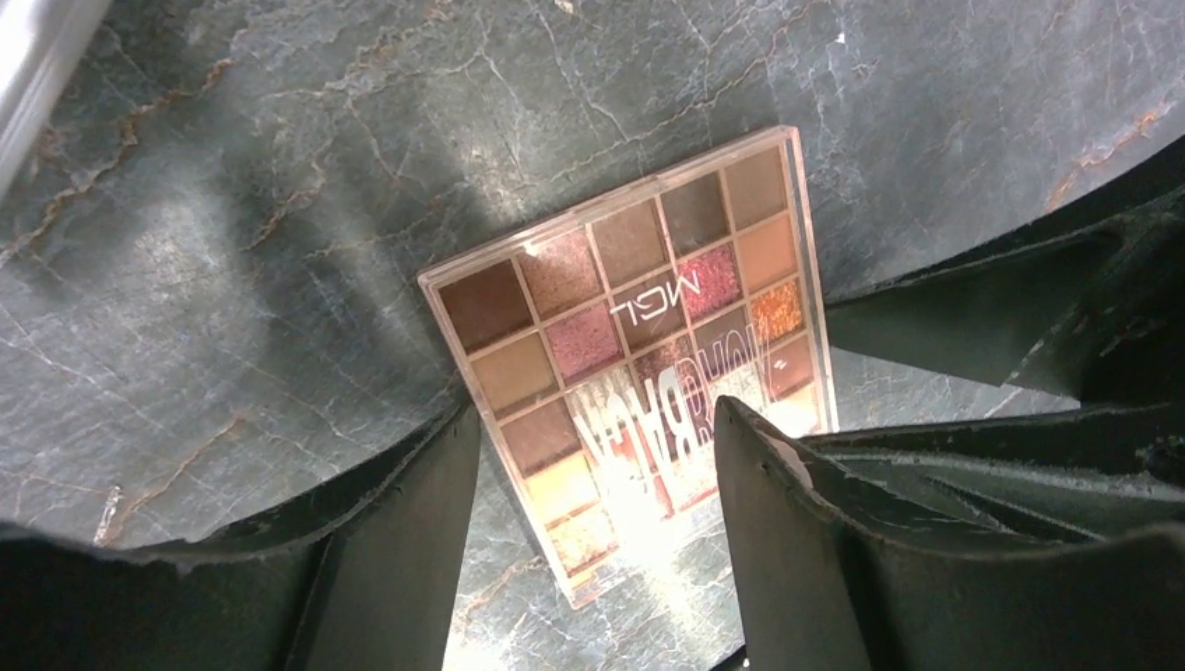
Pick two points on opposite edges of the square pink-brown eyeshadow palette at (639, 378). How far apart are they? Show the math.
Physical size ≈ 10.4 cm
Edge pixels: (493, 442), (821, 299)
Size in the image = sqrt((821 - 493)^2 + (442 - 299)^2) = 358 px
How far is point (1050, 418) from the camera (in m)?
0.117
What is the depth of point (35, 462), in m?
0.117
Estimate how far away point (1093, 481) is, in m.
0.111
